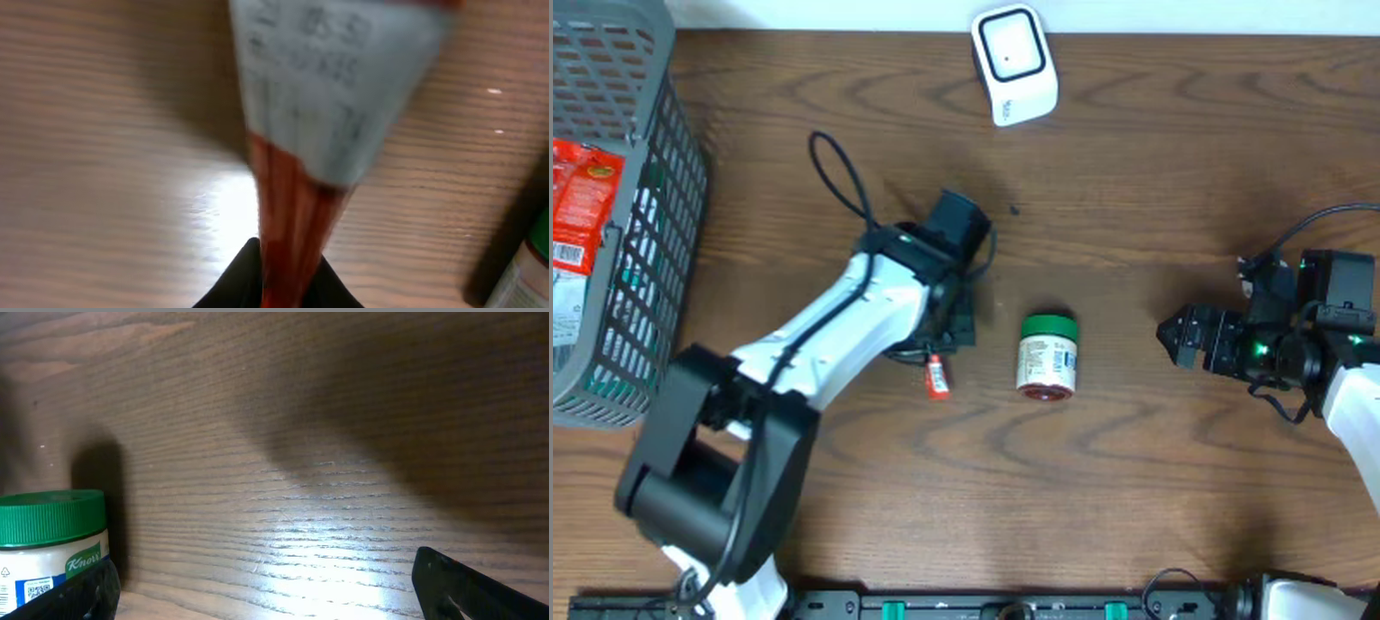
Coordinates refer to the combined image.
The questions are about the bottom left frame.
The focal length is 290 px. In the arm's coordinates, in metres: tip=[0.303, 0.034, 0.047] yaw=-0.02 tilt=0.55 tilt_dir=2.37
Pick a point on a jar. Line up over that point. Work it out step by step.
Jar: at (39, 547)
Where the gripper would land: (306, 533)
Error right in the picture ≈ -0.137 m
Error up in the picture ≈ -0.011 m
Picture right, in the arm's axes = (cos(yaw), sin(yaw)) = (cos(-0.02), sin(-0.02)) = (1.000, -0.020)
Picture up, in the arm's axes = (-sin(yaw), cos(yaw)) = (0.020, 1.000)
Move = error right × picture right + error up × picture up = -0.137 × (1.000, -0.020) + (-0.011) × (0.020, 1.000) = (-0.137, -0.008) m
Goal = tip + move = (0.303, 0.034) + (-0.137, -0.008) = (0.166, 0.026) m
Distance to move = √((-0.137)² + (-0.008)²) = 0.137 m
Lined up before the move (within 0.02 m)? 0.137 ≥ 0.02, so no
